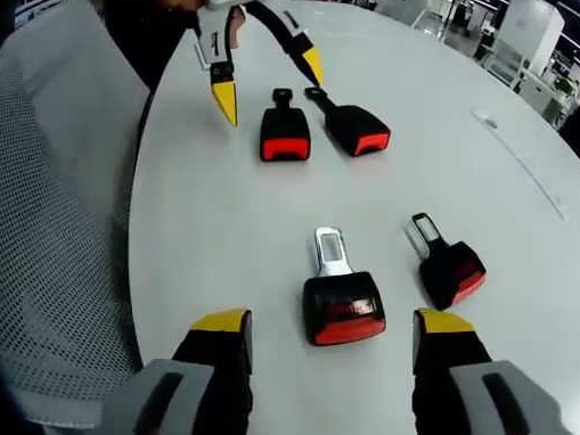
Range to the point at (402, 319)?
The point at (402, 319) lies at roughly 0.160 metres from the camera.
From the camera, how far is the point at (152, 136)?
In this image, the depth of the point at (152, 136) is roughly 0.272 metres.
Need to know the nearer one: the point at (441, 310) or the point at (332, 125).
Looking at the point at (441, 310) and the point at (332, 125), what sits nearer the lens is the point at (441, 310).
does the point at (201, 313) sit closer to the lens than the point at (507, 226) does
Yes.
How much distance separates the camera from the point at (442, 232)?
The image puts the point at (442, 232) at a depth of 0.207 metres.
Not the pixel distance, the real one: how far is the point at (442, 232) from the point at (402, 319)?
From the point at (442, 232) to the point at (402, 319) it is 0.104 metres.
